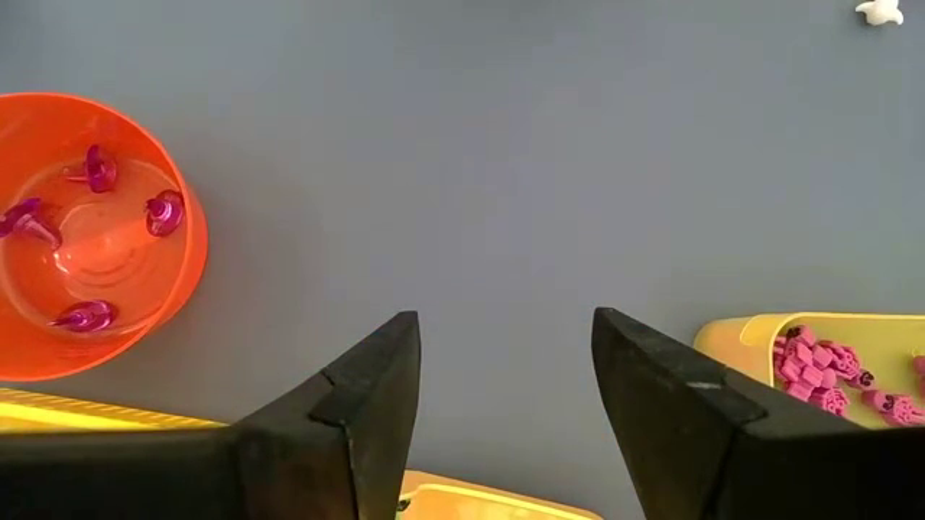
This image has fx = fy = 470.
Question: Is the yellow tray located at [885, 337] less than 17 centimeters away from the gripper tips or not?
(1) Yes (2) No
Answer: 2

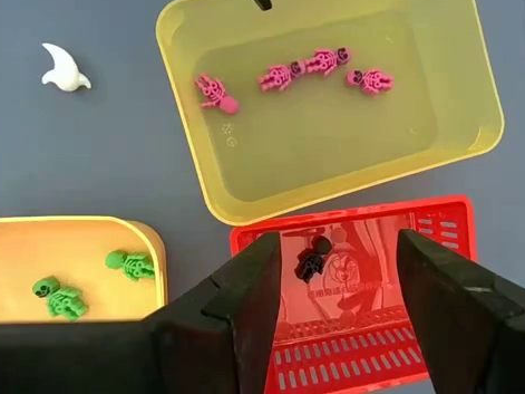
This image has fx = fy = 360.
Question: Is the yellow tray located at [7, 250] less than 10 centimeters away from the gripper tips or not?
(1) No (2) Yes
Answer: 1

